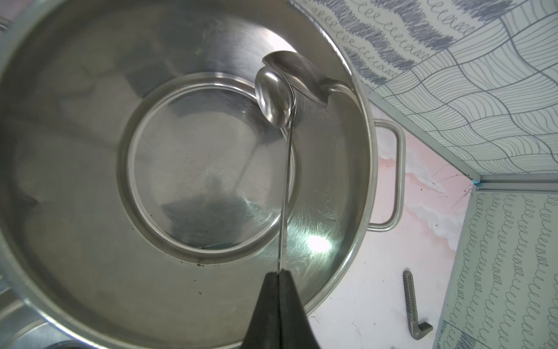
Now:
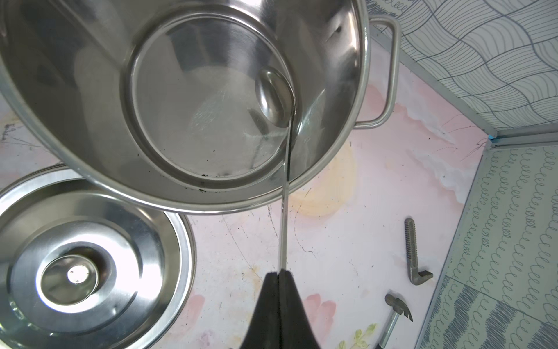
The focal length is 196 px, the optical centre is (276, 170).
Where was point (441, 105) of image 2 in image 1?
[430, 156]
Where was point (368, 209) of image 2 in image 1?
[368, 265]
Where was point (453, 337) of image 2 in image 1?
out of view
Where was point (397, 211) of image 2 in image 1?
[395, 265]
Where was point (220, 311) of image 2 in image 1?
out of view
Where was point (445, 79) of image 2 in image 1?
[432, 131]
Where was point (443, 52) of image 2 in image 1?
[431, 111]
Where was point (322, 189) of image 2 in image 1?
hidden
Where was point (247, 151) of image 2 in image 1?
[247, 218]
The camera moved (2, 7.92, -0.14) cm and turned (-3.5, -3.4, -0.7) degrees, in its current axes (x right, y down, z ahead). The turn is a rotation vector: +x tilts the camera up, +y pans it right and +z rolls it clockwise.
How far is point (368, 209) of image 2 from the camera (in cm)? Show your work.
Same point in image 1: (368, 265)
Lens distortion: small, but non-square pixels can throw off triangulation
Estimated depth: about 37.1 cm
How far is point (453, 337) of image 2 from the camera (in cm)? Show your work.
Same point in image 1: out of view, so can't triangulate
Estimated depth: about 41.6 cm
